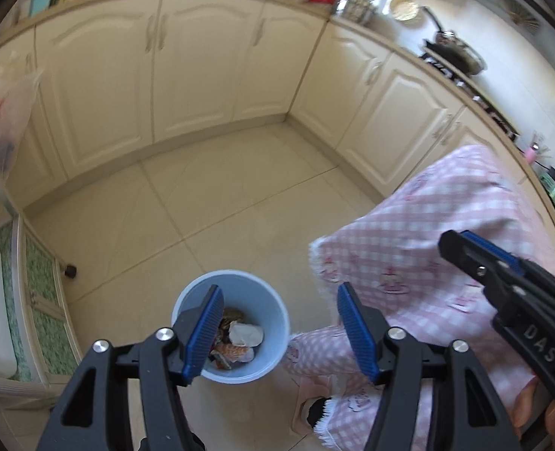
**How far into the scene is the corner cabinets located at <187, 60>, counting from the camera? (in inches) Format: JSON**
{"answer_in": 26.4}

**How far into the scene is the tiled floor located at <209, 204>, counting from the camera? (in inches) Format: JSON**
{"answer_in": 35.6}

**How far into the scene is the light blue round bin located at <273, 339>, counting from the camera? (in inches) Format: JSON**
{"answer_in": 19.8}

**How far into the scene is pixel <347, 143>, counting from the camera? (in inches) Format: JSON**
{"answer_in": 46.5}

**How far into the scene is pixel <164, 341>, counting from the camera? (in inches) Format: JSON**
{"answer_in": 2.7}

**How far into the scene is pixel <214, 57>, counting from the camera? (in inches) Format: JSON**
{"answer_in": 28.9}

